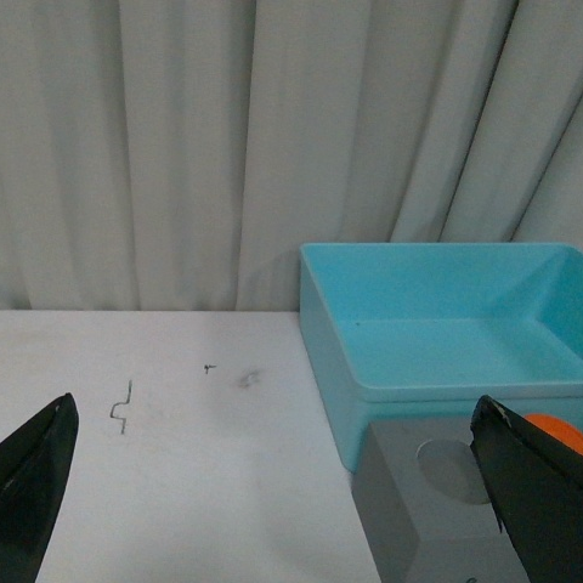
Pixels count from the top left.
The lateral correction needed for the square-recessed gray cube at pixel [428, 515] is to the right.
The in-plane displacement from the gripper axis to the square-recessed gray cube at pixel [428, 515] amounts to 110 mm to the right and 177 mm down.
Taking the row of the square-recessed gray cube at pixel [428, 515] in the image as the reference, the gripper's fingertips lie above it.
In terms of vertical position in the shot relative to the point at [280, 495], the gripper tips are further up.
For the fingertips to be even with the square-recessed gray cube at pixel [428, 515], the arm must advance 99 mm.
